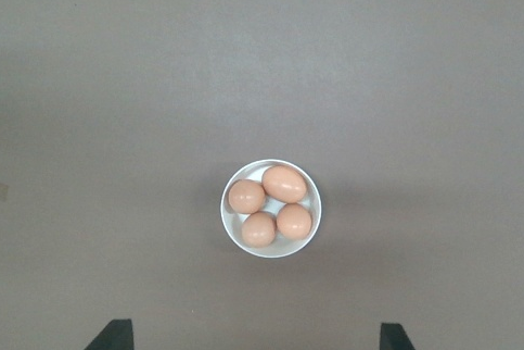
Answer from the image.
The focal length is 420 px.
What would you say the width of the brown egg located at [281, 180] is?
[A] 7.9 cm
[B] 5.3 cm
[B] 5.3 cm
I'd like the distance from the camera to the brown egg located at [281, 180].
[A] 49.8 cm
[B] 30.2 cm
[A] 49.8 cm
